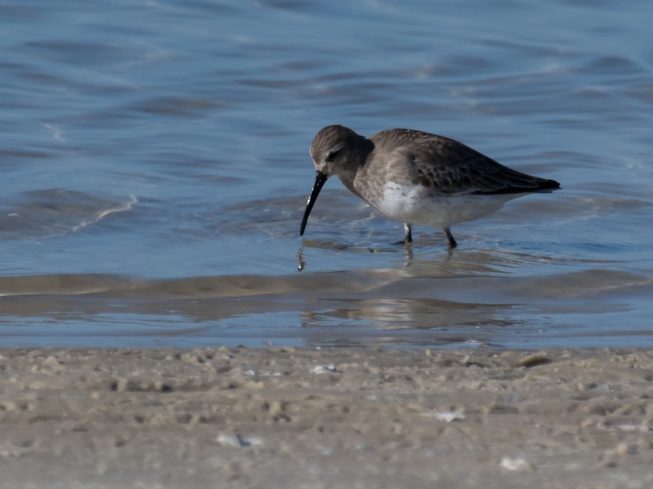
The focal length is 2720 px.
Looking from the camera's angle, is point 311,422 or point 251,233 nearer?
point 311,422

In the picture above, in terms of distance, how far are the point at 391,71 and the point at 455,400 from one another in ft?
58.1

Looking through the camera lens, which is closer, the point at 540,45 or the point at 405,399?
the point at 405,399

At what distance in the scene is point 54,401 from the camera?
8387 mm

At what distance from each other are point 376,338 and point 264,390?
2977mm

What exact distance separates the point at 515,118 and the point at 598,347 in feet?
42.0

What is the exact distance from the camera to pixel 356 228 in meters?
18.7

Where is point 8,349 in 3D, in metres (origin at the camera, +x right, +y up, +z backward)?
(-1.20, -0.40, -10.25)

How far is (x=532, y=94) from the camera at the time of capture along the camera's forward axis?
82.7 feet

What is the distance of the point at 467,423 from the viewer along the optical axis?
27.1 feet

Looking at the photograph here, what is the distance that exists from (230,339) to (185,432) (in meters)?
3.61

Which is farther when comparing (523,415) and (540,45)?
(540,45)

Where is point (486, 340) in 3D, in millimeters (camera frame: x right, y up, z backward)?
(691, -413, -11739)

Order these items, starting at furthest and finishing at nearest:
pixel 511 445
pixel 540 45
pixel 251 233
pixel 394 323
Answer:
pixel 540 45 > pixel 251 233 > pixel 394 323 > pixel 511 445

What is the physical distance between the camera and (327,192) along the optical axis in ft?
65.8

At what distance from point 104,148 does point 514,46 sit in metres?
8.58

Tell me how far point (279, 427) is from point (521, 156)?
13.6 metres

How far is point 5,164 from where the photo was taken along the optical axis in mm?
19627

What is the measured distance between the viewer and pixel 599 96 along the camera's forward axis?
81.9ft

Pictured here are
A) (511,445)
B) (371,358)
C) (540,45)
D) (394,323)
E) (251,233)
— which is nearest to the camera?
(511,445)

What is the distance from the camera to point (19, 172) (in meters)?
19.1

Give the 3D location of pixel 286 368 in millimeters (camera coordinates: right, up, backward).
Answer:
(-144, -441, -9703)

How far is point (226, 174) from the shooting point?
1981 cm
